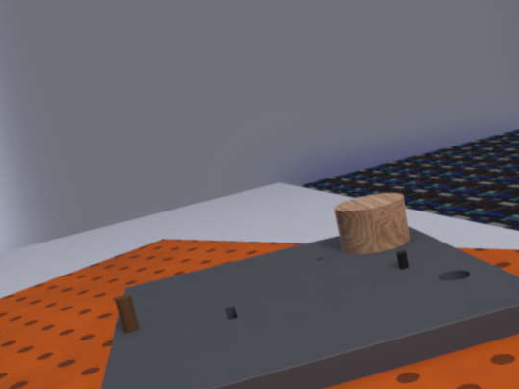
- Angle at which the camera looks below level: 8 deg
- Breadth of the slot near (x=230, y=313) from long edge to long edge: 0.5cm
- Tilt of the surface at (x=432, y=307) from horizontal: 0 deg
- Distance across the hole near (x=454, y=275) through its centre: 1.6cm
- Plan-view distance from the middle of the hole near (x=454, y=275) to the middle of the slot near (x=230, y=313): 12.1cm
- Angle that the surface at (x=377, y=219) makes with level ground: 90 deg
